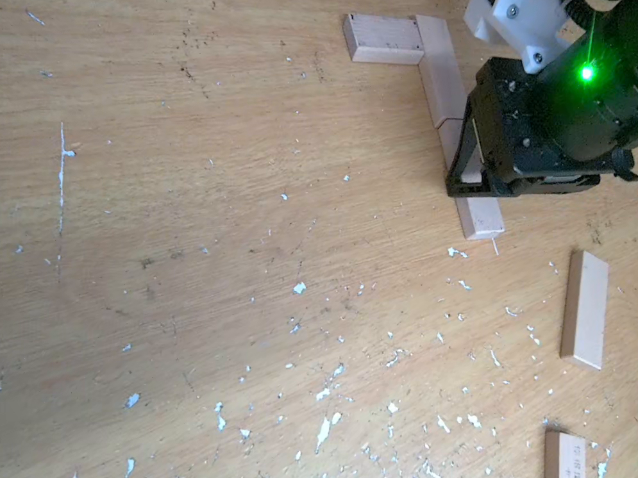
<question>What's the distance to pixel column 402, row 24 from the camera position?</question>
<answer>In camera coordinates, pixel column 402, row 24 has a depth of 0.352 m.</answer>
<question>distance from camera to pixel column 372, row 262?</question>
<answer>The distance between the camera and pixel column 372, row 262 comes out to 0.288 m.</answer>
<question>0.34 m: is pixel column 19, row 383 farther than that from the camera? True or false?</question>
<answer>False.</answer>
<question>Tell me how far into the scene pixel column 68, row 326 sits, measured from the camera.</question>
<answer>The estimated depth of pixel column 68, row 326 from the camera is 0.231 m.</answer>
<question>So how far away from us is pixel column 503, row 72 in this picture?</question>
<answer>Pixel column 503, row 72 sits 0.237 m from the camera.</answer>
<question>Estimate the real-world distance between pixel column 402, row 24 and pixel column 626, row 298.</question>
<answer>Measured point to point, pixel column 402, row 24 and pixel column 626, row 298 are 0.294 m apart.</answer>
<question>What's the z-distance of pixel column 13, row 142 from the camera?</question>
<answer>Relative to the camera, pixel column 13, row 142 sits at a depth of 0.255 m.</answer>
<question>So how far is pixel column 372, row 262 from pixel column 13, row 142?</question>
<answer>Measured in 3D, the distance from pixel column 372, row 262 to pixel column 13, row 142 is 0.204 m.</answer>
